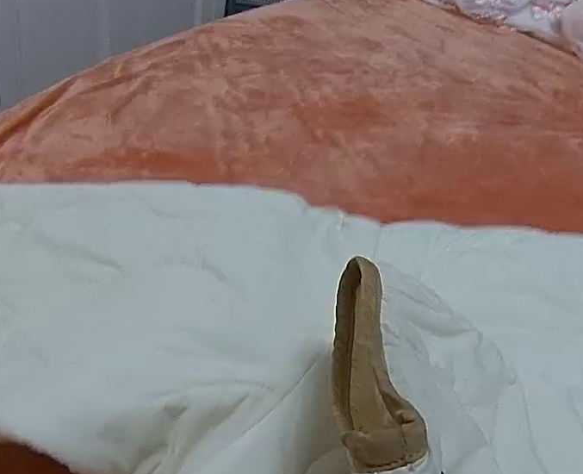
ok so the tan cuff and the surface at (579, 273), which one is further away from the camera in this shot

the surface at (579, 273)

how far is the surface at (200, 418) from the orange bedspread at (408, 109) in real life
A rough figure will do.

41 centimetres

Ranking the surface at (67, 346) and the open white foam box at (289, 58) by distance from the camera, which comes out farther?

open white foam box not visible

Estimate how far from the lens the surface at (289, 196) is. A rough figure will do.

29 centimetres

